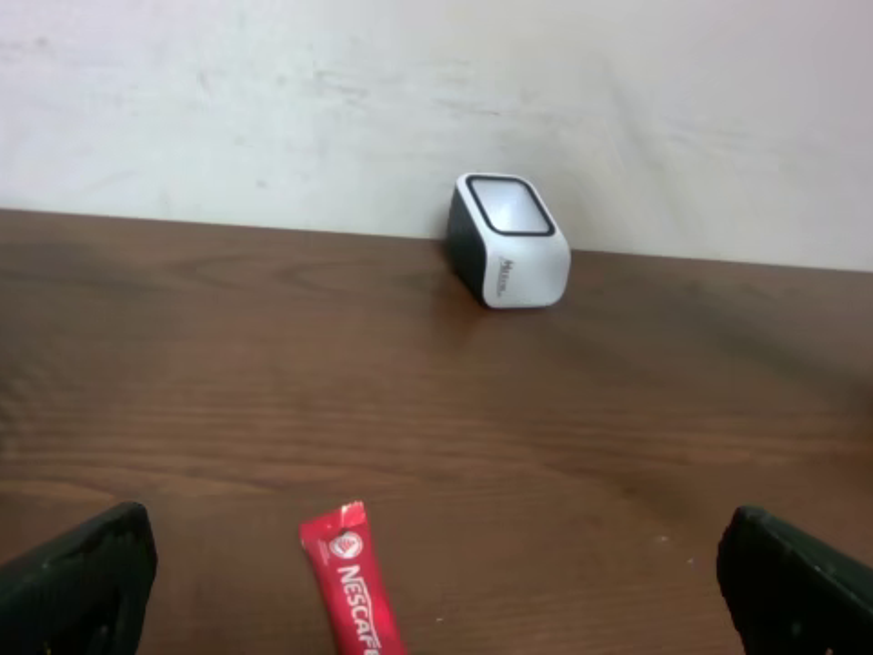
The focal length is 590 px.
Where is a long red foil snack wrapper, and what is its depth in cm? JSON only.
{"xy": [333, 535], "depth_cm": 28.6}
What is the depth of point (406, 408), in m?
0.40
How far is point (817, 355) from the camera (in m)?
0.58
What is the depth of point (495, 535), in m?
0.32
